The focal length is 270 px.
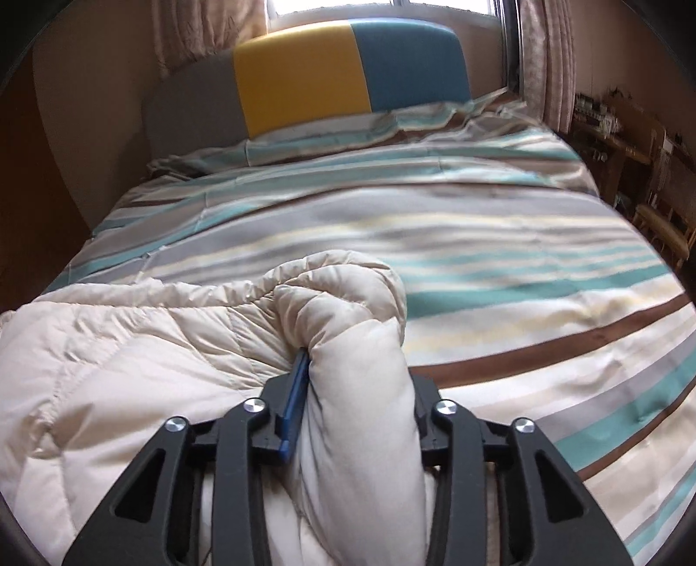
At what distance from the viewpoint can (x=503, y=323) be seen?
0.497 ft

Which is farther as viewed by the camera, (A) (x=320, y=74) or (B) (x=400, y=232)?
(A) (x=320, y=74)

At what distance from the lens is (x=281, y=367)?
0.131 m

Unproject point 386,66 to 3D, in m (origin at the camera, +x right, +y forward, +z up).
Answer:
(0.120, 0.601, 0.681)

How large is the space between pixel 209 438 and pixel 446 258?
0.189 metres

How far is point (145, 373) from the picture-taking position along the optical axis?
11.1cm

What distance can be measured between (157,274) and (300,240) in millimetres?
177

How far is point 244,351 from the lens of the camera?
13.4 cm

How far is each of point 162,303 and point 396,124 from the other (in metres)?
0.725

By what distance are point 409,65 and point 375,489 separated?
950 millimetres

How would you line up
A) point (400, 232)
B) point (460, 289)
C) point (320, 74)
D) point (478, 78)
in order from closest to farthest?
1. point (460, 289)
2. point (400, 232)
3. point (320, 74)
4. point (478, 78)

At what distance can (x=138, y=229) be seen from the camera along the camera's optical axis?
0.410 meters

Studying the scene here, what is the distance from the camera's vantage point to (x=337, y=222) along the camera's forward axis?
24.1cm

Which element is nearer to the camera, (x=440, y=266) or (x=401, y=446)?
(x=401, y=446)

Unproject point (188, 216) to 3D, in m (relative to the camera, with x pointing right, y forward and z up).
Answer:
(-0.290, 0.415, 0.134)

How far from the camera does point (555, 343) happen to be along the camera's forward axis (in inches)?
5.25

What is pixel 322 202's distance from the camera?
265mm

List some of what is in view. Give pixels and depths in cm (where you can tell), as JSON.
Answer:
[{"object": "chair", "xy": [666, 227]}, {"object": "cluttered side table", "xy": [618, 126]}, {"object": "bed cover", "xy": [479, 227], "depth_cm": 21.6}, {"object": "jacket", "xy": [131, 348], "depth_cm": 12.5}]
